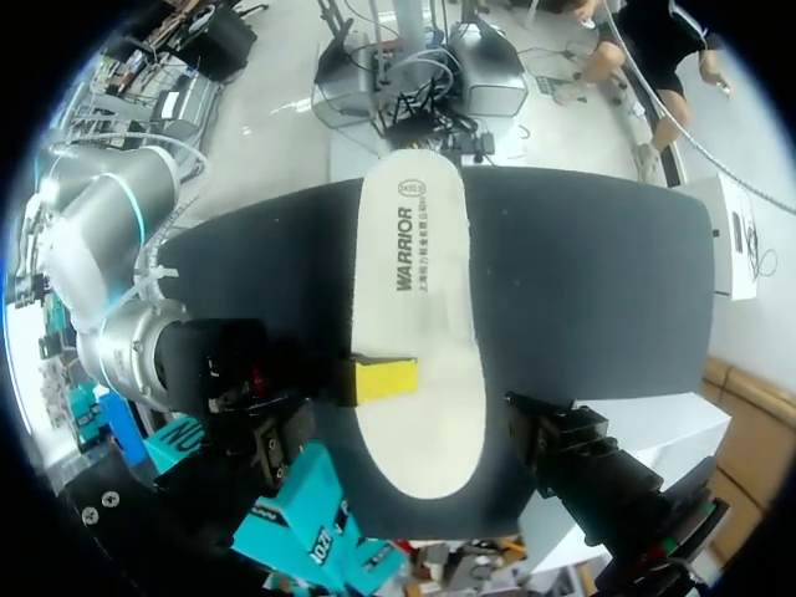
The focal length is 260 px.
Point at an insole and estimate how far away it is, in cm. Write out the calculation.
Position in the image: (417, 311)
Edge pixels: (352, 327), (471, 320)
Apparent size = sqrt((471 - 352)^2 + (327 - 320)^2) = 119 px
Actual size ≈ 7.1 cm
Distance from the camera = focal length * actual size / apparent size = 260 * 7.1 / 119 = 15.5 cm
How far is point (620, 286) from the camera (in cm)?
28.6
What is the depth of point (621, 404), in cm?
30.2
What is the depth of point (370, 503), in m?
0.386
